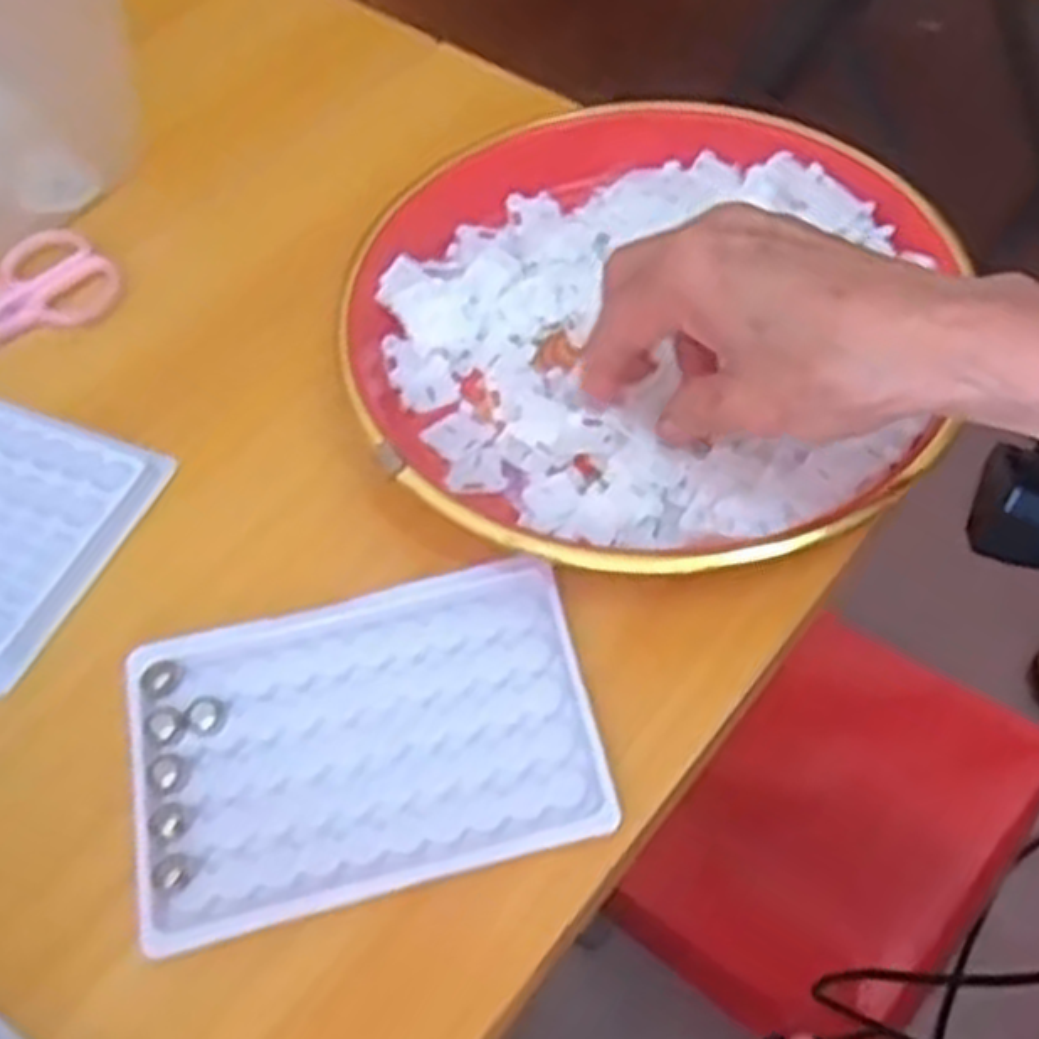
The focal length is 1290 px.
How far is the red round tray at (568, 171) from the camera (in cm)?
45.9
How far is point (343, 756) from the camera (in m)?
0.37
